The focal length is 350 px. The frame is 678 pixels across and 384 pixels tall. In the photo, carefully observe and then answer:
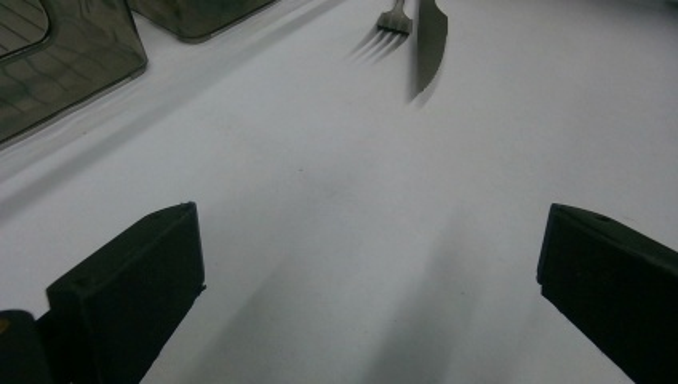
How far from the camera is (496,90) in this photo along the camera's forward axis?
204mm

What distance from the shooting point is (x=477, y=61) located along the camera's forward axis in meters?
0.22

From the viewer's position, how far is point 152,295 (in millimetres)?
64

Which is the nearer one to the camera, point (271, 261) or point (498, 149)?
point (271, 261)

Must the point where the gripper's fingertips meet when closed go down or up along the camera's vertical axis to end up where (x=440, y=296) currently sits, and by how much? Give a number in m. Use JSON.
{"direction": "down", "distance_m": 0.031}

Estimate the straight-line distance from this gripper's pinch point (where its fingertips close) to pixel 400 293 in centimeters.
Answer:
3.4

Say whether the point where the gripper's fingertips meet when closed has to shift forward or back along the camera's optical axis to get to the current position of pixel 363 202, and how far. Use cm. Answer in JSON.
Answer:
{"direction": "forward", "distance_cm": 3.3}

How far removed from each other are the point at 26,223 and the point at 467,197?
17.2cm

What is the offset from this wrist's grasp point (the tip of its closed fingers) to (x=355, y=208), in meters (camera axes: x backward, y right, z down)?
(-0.030, -0.003, -0.001)

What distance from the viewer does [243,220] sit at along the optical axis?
0.13 meters

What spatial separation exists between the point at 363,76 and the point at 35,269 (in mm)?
167

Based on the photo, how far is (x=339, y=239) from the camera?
0.443 ft

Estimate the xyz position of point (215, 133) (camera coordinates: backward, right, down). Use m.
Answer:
(-0.158, -0.056, -0.027)

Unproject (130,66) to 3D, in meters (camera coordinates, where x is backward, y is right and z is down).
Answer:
(-0.166, -0.101, -0.061)

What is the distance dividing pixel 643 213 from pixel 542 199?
0.165 ft

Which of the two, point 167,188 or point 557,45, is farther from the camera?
point 557,45

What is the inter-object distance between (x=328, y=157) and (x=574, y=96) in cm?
16.4

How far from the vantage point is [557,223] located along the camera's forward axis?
7.7cm

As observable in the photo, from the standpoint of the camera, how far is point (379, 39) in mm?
219

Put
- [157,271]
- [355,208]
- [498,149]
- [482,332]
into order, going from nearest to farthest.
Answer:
1. [157,271]
2. [482,332]
3. [355,208]
4. [498,149]

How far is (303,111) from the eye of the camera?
0.568 ft

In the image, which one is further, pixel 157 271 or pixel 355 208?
pixel 355 208

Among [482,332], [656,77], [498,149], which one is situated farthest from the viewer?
[656,77]

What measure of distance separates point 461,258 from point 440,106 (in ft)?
0.29

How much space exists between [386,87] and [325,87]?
34mm

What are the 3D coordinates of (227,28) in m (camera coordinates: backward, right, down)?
(-0.204, -0.066, -0.097)

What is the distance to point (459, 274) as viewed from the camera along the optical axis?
13.3 cm
